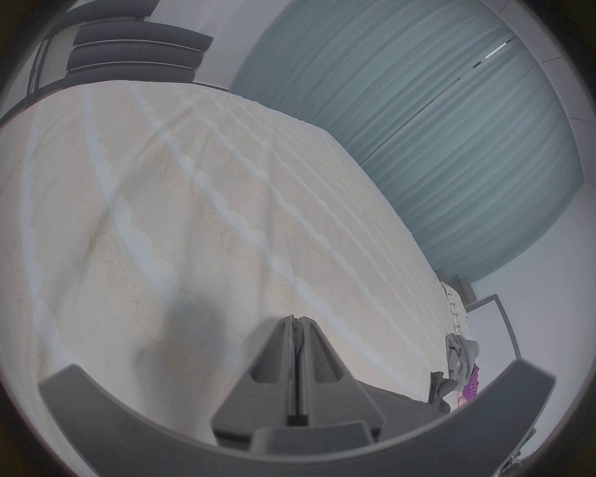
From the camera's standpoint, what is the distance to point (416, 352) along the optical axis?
224 mm

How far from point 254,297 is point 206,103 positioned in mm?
327

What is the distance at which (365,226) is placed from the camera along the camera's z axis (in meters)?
0.34

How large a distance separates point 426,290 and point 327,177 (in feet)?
1.82

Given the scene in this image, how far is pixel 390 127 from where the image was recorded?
97.4 centimetres

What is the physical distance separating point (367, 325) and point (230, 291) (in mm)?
167

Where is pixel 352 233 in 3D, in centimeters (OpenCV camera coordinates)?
(9.6, -1.0, 27.7)

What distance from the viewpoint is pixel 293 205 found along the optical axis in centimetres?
20.4

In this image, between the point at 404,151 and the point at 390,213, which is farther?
the point at 404,151

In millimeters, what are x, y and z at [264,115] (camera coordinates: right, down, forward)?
(-86, -325, 357)

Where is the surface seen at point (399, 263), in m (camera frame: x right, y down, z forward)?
(0.280, 0.069, 0.394)

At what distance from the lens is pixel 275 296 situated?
122mm

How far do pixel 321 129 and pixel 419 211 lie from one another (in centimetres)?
102.6

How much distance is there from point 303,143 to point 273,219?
342 mm

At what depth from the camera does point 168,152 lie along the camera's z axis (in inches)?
4.71

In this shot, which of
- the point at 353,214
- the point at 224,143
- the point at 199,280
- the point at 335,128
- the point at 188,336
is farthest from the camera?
the point at 335,128

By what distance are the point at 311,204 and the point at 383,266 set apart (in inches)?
7.67

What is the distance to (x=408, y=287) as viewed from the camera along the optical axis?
1.145 feet

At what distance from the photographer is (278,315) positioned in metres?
0.11

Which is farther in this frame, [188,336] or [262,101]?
[262,101]

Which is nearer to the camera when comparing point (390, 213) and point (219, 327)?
point (219, 327)

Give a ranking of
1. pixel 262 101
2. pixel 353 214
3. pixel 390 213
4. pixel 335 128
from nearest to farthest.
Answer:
pixel 353 214
pixel 390 213
pixel 335 128
pixel 262 101

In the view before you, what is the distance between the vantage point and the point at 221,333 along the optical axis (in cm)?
8.3
